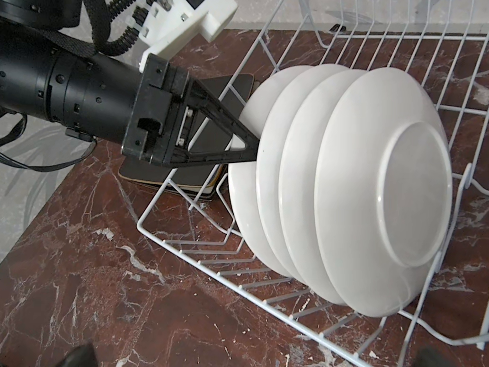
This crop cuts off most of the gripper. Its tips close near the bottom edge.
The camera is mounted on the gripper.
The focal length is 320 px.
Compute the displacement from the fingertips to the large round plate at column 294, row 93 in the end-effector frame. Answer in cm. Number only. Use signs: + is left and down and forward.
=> (-4.0, -2.7, +20.1)
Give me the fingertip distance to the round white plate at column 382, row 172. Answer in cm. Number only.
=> 17.8
